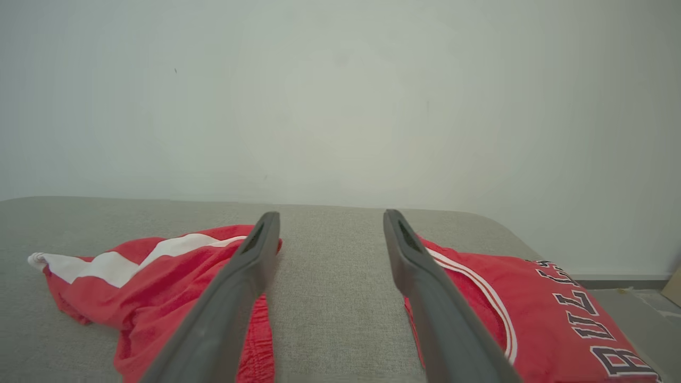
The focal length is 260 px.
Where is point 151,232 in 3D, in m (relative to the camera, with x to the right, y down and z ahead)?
(-0.274, 0.032, 0.371)

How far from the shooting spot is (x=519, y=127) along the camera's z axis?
0.607 m

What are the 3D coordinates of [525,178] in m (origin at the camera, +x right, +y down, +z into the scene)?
(0.469, -0.082, 0.656)

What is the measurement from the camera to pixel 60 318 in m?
0.234

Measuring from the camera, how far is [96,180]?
0.660 metres

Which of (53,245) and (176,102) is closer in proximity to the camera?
(53,245)

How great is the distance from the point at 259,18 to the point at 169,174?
42.7 cm

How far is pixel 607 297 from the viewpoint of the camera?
29.12 inches

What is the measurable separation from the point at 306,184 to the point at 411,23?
1.373 ft

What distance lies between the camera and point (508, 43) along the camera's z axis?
0.541 m

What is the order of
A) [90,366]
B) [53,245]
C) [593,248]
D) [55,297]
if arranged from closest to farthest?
[90,366], [55,297], [53,245], [593,248]

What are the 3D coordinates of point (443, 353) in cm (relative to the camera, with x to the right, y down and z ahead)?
(2.4, 3.4, 6.1)

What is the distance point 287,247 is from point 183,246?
0.131 metres

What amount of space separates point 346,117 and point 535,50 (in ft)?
1.419

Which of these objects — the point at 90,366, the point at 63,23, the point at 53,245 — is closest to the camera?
the point at 90,366

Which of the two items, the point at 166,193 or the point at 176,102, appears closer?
the point at 176,102

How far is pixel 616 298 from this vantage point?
73.9 cm

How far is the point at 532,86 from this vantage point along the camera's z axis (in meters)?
0.572

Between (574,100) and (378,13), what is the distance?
19.35 inches

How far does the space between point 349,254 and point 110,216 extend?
15.56 inches

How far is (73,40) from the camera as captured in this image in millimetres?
535

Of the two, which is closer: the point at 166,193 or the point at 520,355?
the point at 520,355

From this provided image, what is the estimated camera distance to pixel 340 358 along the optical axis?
8.75 inches
